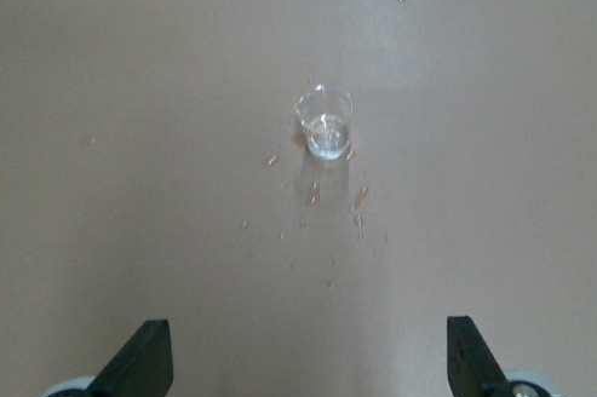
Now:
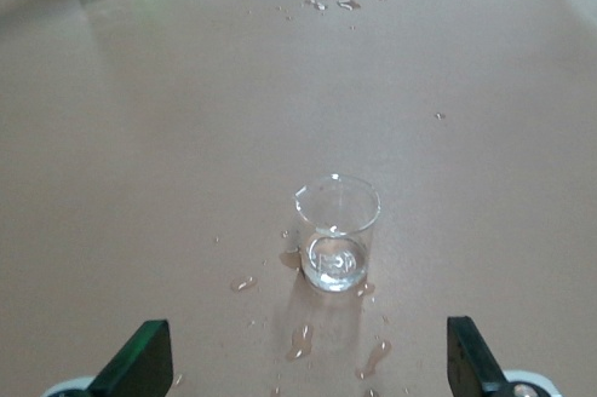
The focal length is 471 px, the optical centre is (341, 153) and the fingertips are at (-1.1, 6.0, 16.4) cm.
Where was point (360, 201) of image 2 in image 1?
[339, 104]
